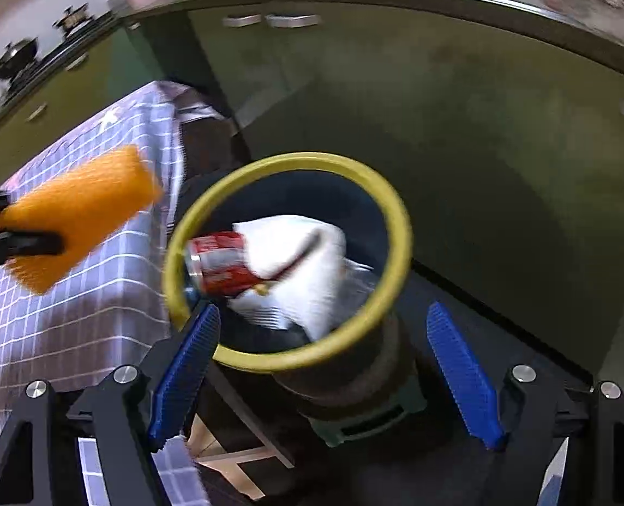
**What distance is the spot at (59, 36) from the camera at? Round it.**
122 centimeters

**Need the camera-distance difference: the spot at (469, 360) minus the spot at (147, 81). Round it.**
-143 centimeters

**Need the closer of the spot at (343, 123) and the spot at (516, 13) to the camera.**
The spot at (516, 13)

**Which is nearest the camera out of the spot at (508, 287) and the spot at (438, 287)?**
The spot at (508, 287)

